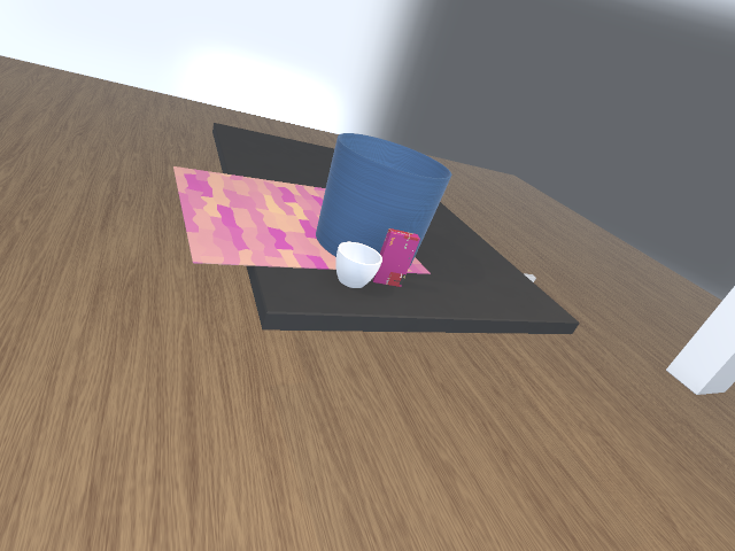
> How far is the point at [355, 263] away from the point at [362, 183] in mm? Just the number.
122
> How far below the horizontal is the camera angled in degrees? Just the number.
27
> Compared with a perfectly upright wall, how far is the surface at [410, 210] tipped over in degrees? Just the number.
2
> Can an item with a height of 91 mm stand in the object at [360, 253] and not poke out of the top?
No.
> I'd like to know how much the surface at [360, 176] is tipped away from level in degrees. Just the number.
88
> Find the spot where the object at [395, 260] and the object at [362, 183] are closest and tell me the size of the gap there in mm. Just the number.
16
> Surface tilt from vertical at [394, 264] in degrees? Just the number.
0
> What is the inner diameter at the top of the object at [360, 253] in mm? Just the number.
60
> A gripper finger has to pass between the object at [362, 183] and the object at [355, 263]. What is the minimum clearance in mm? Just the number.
15
